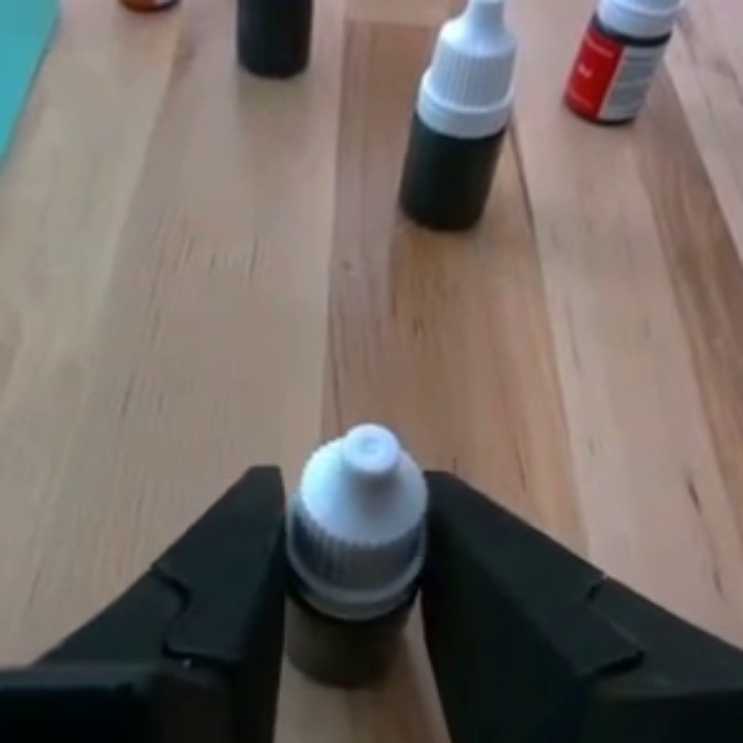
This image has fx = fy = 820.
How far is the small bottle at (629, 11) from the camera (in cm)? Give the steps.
Real size ≈ 1.7 cm
Edge pixels: (601, 0), (671, 29)
Apparent size = √((671 - 601)² + (29 - 0)²) = 76 px
Depth = focal length × real size / apparent size = 820 × 1.7 / 76 = 18.3 cm
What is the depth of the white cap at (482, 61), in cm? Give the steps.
Real size ≈ 1.5 cm
Edge pixels: (431, 57), (511, 64)
Apparent size = √((511 - 431)² + (64 - 57)²) = 80 px
Depth = focal length × real size / apparent size = 820 × 1.5 / 80 = 15.4 cm
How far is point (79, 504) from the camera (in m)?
0.136
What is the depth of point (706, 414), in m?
0.153
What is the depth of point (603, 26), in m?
0.188
